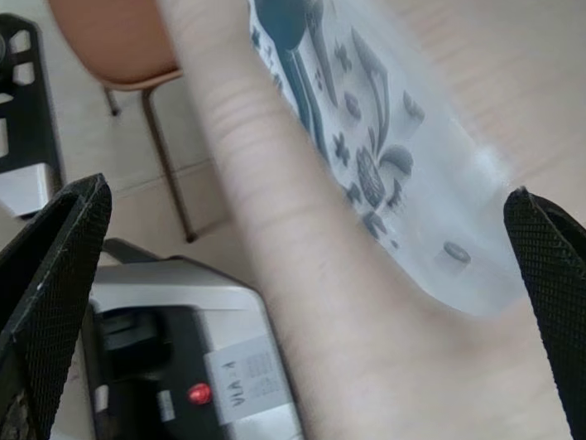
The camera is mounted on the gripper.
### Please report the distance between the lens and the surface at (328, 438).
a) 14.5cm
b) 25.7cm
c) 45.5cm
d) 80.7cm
b) 25.7cm

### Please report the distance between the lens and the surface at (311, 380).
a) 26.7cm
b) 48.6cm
a) 26.7cm

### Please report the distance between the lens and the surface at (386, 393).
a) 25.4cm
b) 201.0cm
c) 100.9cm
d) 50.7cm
a) 25.4cm

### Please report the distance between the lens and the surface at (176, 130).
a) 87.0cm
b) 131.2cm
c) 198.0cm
b) 131.2cm

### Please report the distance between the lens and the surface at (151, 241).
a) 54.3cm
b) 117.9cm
b) 117.9cm

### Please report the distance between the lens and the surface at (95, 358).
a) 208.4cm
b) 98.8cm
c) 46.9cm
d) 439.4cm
c) 46.9cm

